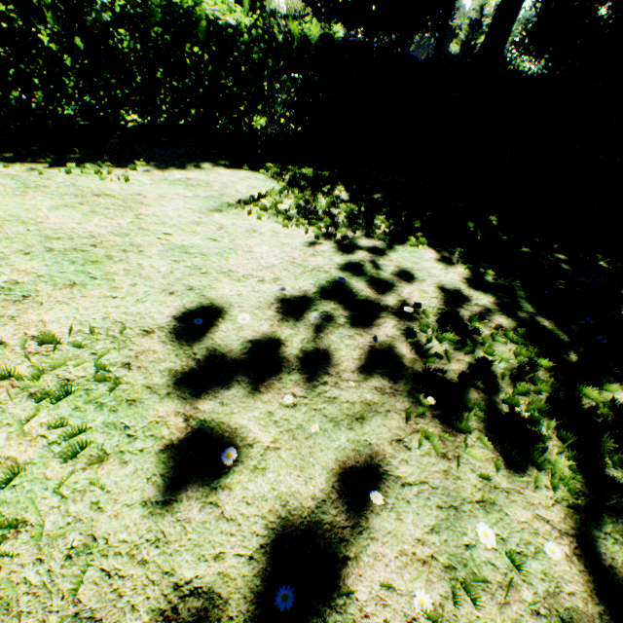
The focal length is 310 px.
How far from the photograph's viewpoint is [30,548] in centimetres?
125

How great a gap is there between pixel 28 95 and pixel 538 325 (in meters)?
7.79

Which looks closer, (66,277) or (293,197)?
(66,277)

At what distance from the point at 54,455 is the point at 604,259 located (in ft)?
22.5

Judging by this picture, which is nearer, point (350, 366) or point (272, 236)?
point (350, 366)

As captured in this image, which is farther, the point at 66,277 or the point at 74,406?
the point at 66,277

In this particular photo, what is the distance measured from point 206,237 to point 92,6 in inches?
183

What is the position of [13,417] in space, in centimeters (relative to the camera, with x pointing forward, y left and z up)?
(161, 154, -55)

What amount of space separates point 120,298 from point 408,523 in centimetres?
237

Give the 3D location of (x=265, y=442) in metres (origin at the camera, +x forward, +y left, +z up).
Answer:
(1.68, 0.25, -0.71)

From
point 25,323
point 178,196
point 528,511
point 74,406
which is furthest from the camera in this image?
point 178,196

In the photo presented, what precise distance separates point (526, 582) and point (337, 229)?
11.5 ft

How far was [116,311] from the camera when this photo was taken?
2.26 m

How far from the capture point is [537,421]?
2.00m

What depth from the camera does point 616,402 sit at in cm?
219

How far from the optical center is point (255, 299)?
2.57m

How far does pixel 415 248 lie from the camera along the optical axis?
394 centimetres

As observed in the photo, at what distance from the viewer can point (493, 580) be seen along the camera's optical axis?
4.34 ft

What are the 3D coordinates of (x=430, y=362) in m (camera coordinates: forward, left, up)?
(2.29, -0.88, -0.38)

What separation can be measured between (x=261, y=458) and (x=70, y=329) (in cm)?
151

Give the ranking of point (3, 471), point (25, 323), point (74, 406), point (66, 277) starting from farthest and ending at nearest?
point (66, 277)
point (25, 323)
point (74, 406)
point (3, 471)

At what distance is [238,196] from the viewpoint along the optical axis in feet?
14.3

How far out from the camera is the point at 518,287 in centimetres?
355
